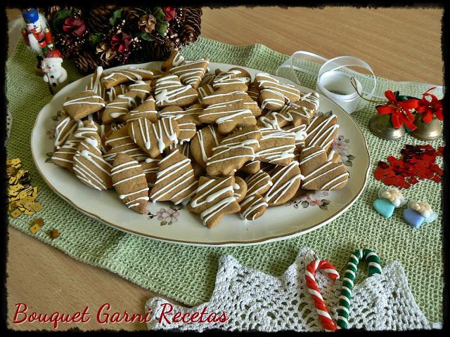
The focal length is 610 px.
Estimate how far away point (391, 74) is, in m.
0.815
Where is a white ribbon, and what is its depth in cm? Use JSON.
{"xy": [335, 78], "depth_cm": 74.8}
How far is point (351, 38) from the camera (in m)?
0.883
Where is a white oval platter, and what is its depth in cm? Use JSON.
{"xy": [188, 222], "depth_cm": 59.1}
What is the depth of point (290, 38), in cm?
87.2
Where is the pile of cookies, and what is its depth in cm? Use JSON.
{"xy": [199, 138], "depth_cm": 63.3}
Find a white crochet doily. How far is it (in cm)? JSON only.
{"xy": [295, 300], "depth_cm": 56.3}
